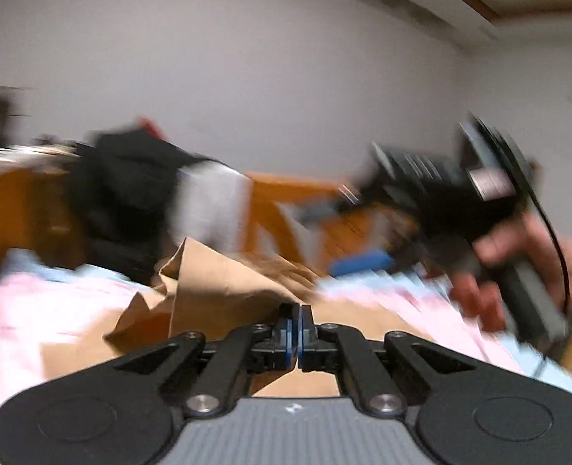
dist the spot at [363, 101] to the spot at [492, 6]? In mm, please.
Around 1626mm, point to point.
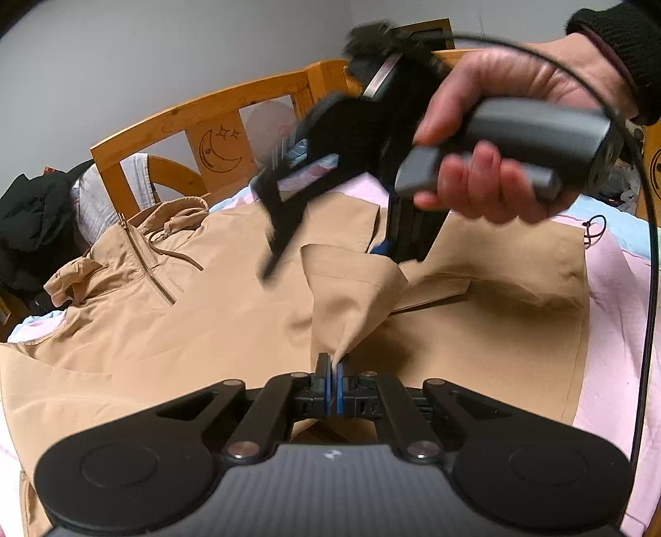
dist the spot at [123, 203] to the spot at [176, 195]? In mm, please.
Around 511mm, point to point.
